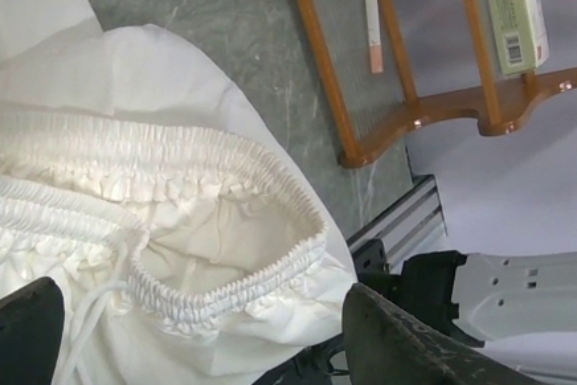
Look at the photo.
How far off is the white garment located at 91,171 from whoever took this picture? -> 31.9 cm
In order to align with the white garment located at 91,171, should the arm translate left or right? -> left
